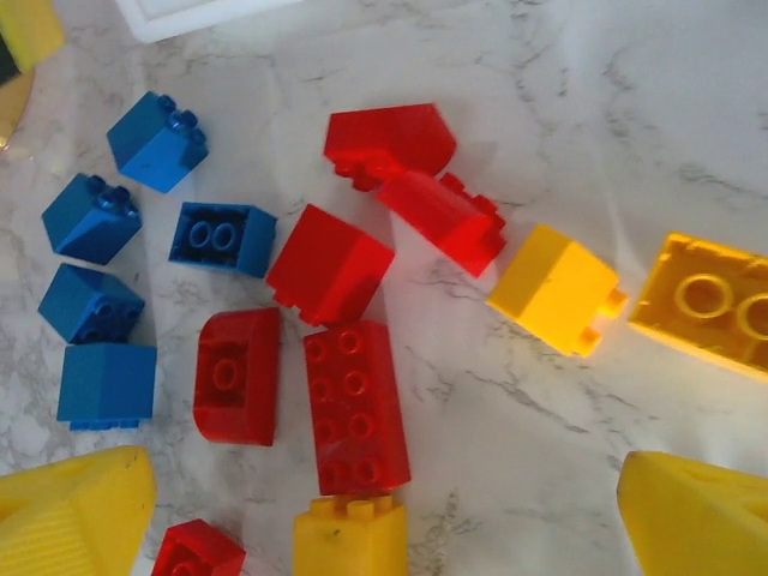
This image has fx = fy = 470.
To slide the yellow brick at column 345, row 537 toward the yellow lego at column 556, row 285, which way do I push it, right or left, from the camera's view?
Right

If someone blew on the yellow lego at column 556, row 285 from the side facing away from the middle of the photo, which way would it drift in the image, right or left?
Left

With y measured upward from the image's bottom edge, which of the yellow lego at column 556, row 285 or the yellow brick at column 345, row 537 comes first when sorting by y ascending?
The yellow brick

